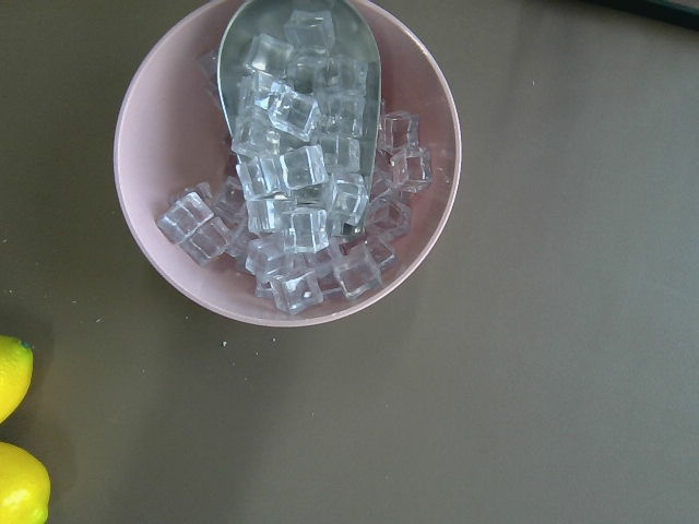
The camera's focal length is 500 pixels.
Is the surface at (541, 246) further away from the camera than the surface at (221, 25)? (yes/no) yes
The surface at (485, 122) or the surface at (276, 83): which one is farther away from the camera? the surface at (485, 122)
The surface at (415, 86) or the surface at (534, 219), which one's closer? the surface at (415, 86)
